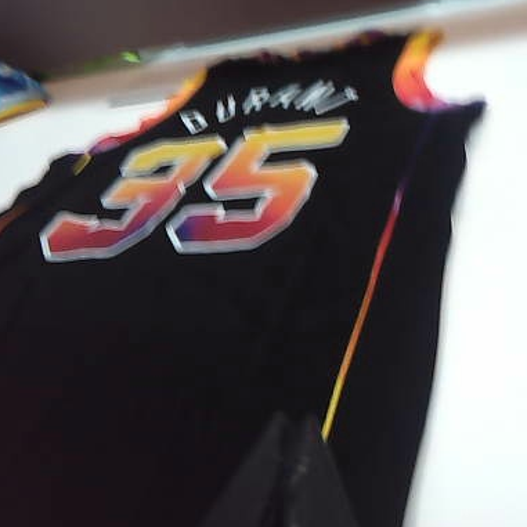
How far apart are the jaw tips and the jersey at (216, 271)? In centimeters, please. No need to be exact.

31 centimeters

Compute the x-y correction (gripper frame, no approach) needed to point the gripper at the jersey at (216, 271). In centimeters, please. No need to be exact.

9 centimeters left, 17 centimeters down

